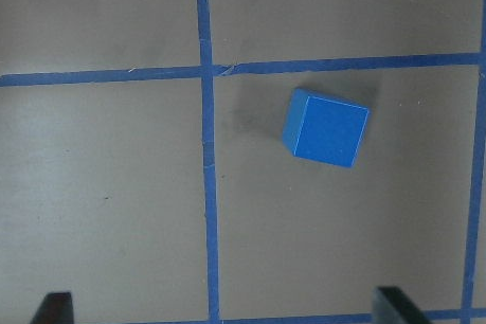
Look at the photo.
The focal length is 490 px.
Should you shift left or right to be lined up with the blue block located at (323, 130)? Tell me briefly.
Right, judging by the image.
If the hand keeps moving straight where it points, how far until the fingertips are level with the blue block located at (323, 130)? Tell me briefly.
Approximately 0.222 m.
